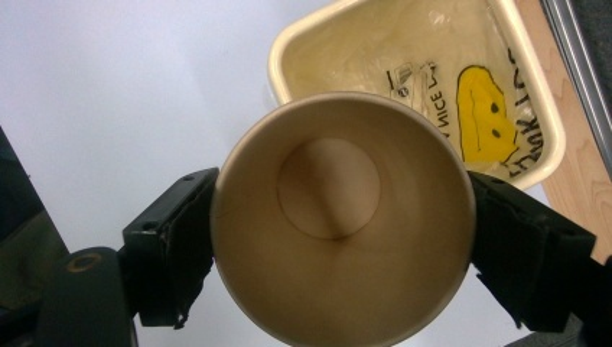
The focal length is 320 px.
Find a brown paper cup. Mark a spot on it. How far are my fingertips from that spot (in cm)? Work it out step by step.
Where the fingertips would meet: at (330, 191), depth ≈ 11.2 cm
Brown paper cup: at (344, 217), depth ≈ 15.9 cm
Ahead = object depth - fingertip depth = 15.9 - 11.2 = 4.7 cm
Right of the fingertips ≈ 1.1 cm
Down from the fingertips ≈ 1.6 cm
Straight-line distance = √(ahead² + right² + down²) = √(4.7² + 1.1² + 1.6²) = 5.1 cm
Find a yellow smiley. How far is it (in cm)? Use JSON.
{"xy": [488, 114], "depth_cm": 25.2}
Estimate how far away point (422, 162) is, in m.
0.094
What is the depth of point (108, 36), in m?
0.318
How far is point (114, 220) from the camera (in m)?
0.325
